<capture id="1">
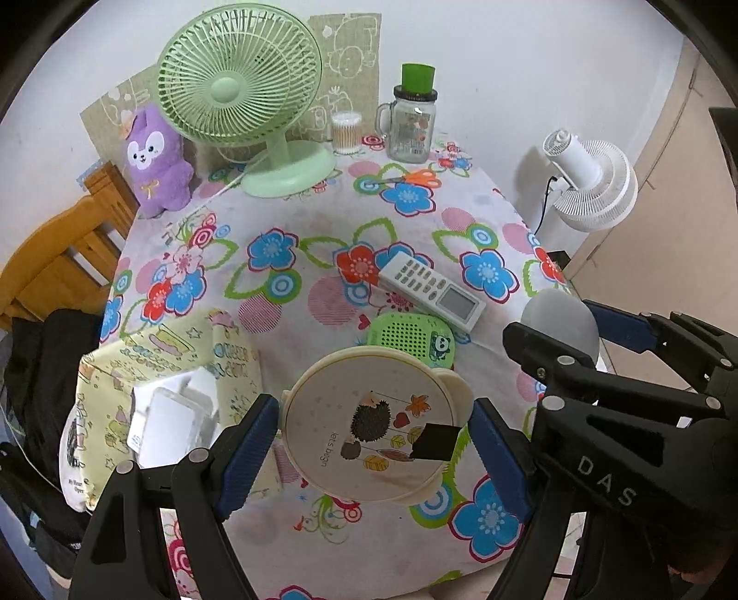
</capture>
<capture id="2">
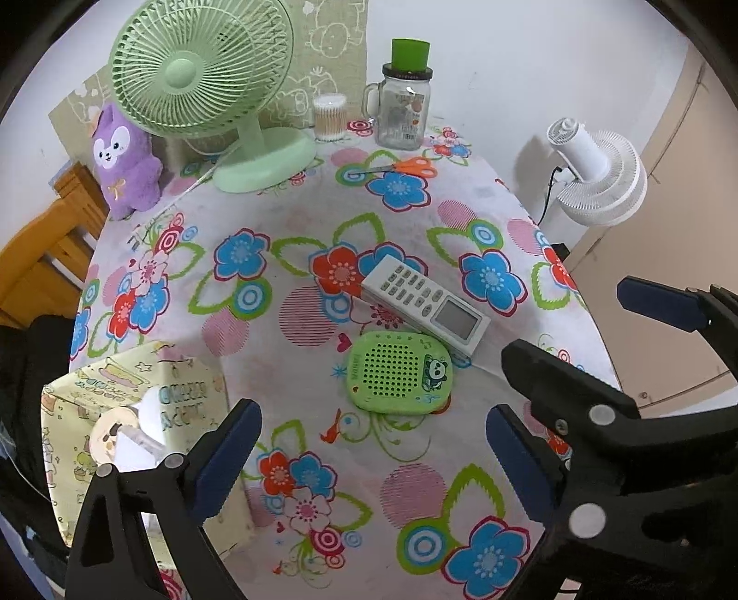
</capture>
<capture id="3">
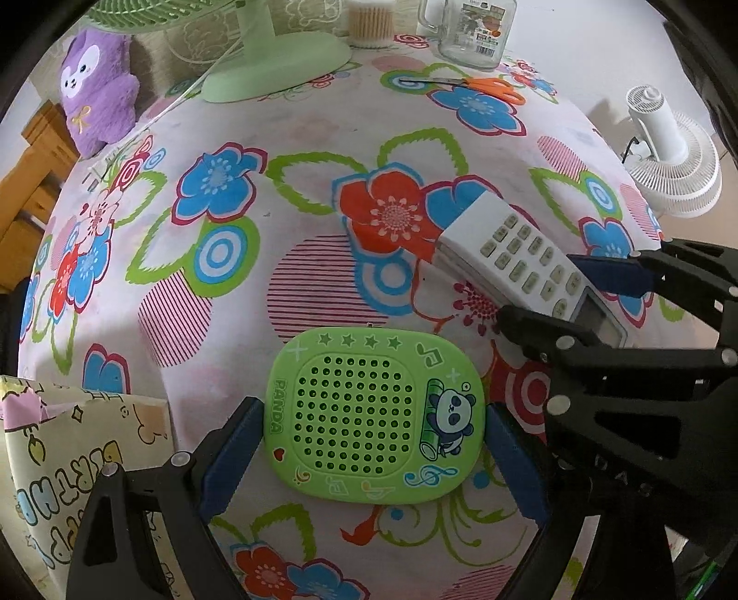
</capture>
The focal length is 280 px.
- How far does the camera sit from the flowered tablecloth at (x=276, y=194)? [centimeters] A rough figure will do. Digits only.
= 15
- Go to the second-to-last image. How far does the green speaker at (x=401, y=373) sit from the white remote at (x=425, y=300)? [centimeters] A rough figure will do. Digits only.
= 7
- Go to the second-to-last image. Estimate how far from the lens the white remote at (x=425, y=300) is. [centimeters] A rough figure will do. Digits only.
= 26
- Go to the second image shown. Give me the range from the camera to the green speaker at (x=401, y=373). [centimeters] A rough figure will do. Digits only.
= 24
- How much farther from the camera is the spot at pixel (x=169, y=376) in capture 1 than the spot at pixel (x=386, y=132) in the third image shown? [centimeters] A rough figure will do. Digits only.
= 9
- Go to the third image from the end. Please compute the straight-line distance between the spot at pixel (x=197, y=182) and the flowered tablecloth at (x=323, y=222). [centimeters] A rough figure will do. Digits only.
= 33
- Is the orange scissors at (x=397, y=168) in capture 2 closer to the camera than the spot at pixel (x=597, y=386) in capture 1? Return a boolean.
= false
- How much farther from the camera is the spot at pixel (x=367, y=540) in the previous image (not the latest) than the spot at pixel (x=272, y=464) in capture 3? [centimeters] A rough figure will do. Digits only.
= 8
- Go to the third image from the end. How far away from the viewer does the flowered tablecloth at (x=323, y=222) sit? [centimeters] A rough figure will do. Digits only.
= 38
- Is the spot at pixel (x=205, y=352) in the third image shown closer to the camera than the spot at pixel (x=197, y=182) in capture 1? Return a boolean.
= true
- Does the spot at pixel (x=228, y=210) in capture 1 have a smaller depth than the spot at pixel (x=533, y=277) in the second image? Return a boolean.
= false
